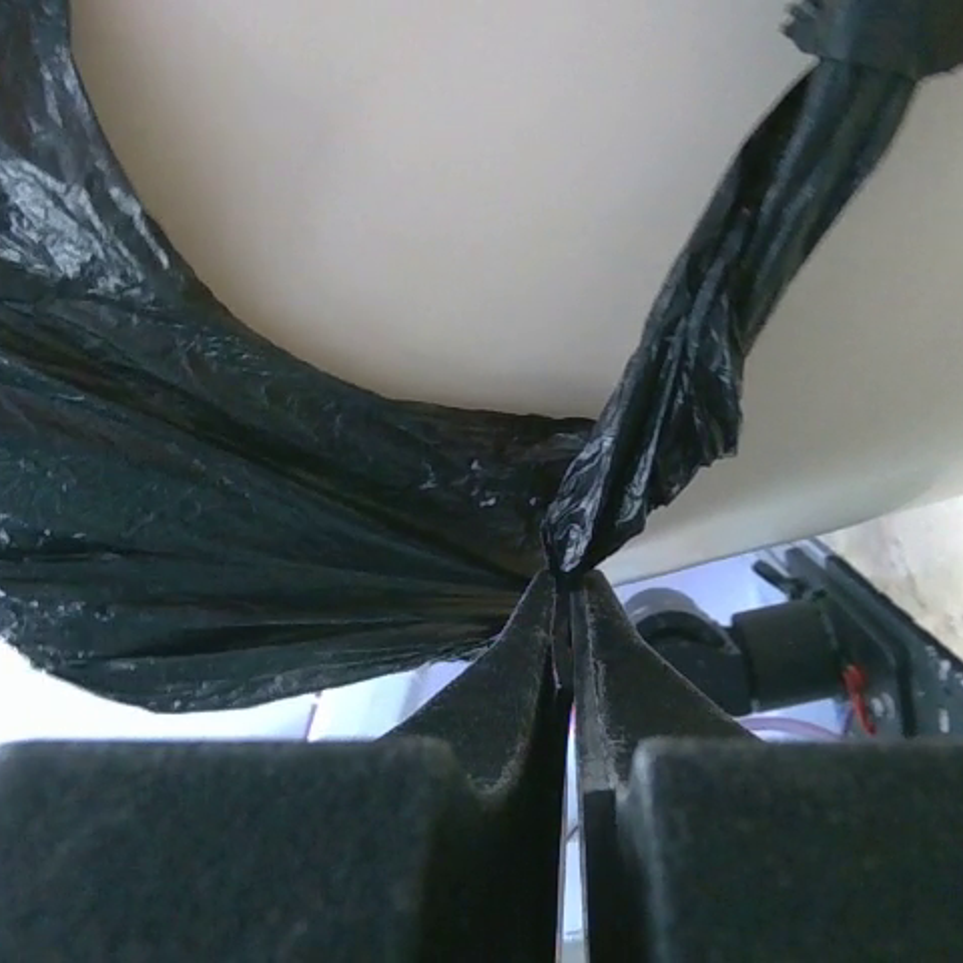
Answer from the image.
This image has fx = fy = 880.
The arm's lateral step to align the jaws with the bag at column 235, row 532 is 4.7 cm left.
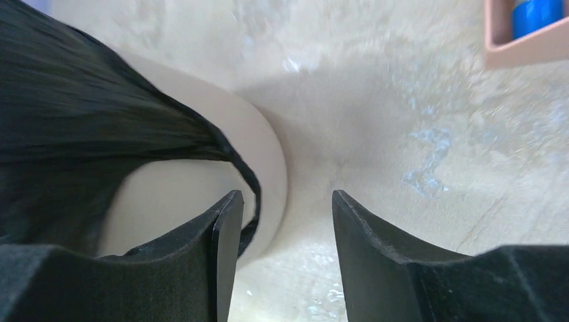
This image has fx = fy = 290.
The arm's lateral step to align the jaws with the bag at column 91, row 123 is 8.5 cm left.
